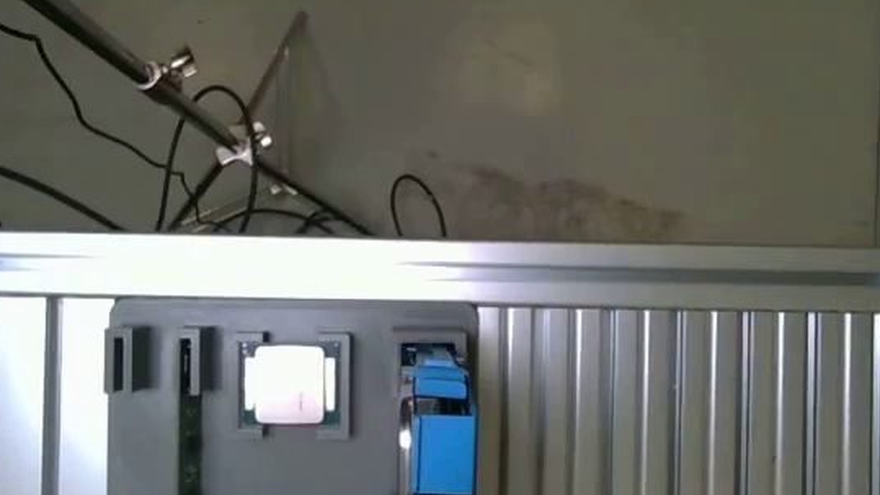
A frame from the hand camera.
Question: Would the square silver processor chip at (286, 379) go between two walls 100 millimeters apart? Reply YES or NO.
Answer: YES

